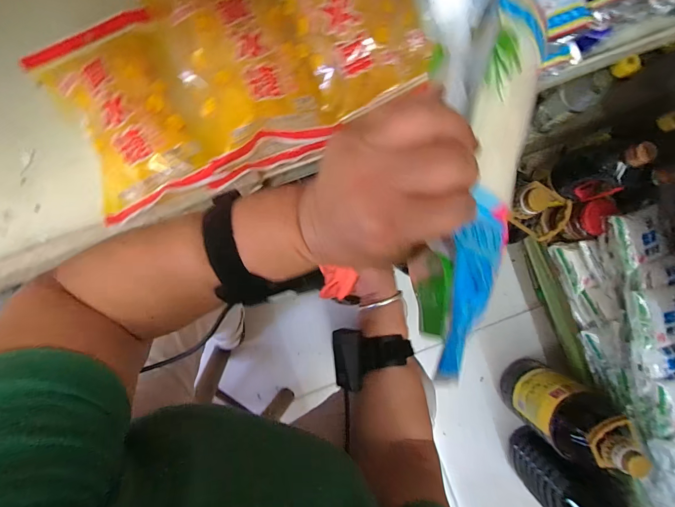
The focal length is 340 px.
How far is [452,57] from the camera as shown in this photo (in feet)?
0.661

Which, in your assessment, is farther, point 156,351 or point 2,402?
point 156,351

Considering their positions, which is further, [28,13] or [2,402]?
[28,13]

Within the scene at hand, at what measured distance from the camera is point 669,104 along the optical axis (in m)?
0.563

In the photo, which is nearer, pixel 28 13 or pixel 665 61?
pixel 28 13

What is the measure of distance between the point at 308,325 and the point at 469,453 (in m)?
0.579

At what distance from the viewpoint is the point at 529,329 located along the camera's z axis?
3.091 feet

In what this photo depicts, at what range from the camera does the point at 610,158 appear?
1.943 feet

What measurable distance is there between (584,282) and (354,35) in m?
0.720

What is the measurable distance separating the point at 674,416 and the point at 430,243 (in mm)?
814

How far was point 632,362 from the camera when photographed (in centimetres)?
66.0

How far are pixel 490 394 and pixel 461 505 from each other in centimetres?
34.0

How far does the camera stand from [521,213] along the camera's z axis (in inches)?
23.73

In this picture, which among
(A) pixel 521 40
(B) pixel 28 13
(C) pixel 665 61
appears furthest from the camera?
(C) pixel 665 61

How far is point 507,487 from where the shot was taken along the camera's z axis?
2.986ft

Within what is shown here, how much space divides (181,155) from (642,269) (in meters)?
0.783

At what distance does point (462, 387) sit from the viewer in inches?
37.05

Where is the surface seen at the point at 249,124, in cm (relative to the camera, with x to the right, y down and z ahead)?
(-8.7, -12.8, 33.6)

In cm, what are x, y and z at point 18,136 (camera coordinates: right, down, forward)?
(-37.9, -14.0, 40.4)

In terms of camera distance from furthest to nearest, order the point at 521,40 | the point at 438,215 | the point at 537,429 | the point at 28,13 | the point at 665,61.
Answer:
the point at 537,429, the point at 665,61, the point at 28,13, the point at 521,40, the point at 438,215

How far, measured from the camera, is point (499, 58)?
7.83 inches

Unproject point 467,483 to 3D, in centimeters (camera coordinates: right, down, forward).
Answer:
(36.9, 65.5, 95.7)

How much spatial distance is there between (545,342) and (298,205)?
37.22 inches
